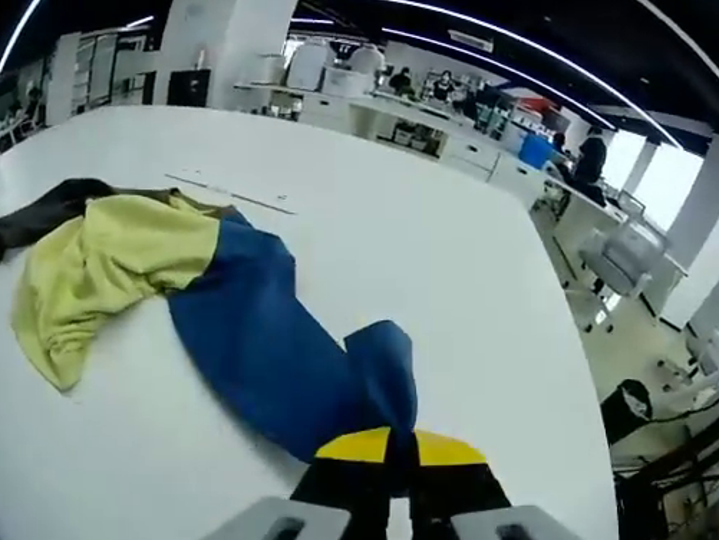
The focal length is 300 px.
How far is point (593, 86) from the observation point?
377.6cm

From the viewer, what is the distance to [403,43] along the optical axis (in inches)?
202.36

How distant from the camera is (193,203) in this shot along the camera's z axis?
0.375 meters

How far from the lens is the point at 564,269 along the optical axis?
234.7cm

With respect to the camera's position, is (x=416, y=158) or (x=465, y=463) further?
(x=416, y=158)

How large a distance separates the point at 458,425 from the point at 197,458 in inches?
7.64

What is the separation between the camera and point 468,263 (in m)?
0.416

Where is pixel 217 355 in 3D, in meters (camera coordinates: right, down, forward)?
(-0.110, 0.063, 0.208)

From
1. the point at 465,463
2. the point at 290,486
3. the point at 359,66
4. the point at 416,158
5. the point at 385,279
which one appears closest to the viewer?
the point at 465,463

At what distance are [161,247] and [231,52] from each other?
2780mm

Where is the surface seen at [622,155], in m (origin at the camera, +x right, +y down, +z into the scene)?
(4.992, -2.391, 3.935)

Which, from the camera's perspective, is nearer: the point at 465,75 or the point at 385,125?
the point at 385,125

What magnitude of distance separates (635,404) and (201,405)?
157.2 cm

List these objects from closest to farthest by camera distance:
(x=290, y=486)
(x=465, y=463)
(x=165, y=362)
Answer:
(x=465, y=463) → (x=290, y=486) → (x=165, y=362)

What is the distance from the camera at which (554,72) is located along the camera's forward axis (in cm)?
419.0

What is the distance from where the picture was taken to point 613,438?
0.866 meters

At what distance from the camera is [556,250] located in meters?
2.661

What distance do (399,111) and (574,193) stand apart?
1.560 meters

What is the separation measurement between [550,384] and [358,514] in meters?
0.287

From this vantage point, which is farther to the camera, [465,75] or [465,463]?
[465,75]

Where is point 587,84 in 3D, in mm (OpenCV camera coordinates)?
(4249, -3799, 3809)

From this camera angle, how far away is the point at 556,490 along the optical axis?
6.18 inches

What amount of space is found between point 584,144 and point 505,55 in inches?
118.35
